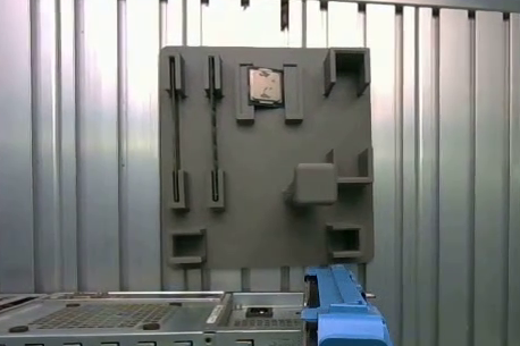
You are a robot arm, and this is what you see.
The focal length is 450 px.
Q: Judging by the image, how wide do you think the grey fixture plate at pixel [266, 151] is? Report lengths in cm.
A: 20.6 cm
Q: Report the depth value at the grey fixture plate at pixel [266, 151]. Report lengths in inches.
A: 17.5 in
